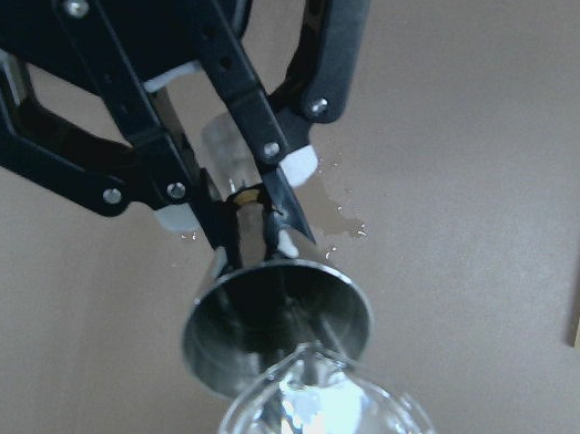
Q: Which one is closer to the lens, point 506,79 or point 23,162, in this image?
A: Point 23,162 is nearer the lens.
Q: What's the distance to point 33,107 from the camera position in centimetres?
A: 15.4 cm.
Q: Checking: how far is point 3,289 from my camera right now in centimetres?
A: It's 34.2 cm away.
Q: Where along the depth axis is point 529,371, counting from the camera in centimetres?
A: Its depth is about 43.2 cm.
